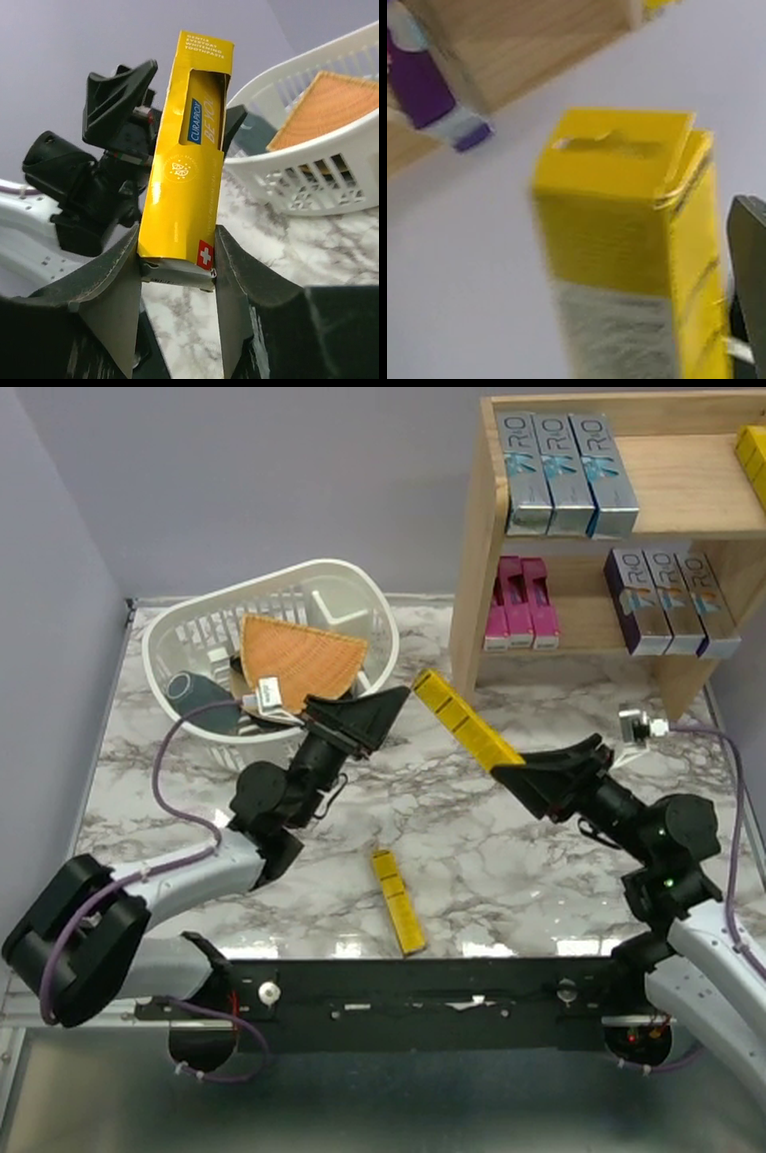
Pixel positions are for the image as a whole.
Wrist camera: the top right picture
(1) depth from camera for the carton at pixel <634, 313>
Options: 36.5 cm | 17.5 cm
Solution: 17.5 cm
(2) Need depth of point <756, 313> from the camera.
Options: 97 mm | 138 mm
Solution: 138 mm
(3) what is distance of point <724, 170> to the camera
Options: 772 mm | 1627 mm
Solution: 772 mm
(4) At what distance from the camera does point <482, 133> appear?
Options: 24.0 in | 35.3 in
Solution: 24.0 in
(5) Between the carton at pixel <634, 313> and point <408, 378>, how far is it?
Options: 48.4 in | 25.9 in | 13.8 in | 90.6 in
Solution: 25.9 in
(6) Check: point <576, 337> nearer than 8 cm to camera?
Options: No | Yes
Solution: No
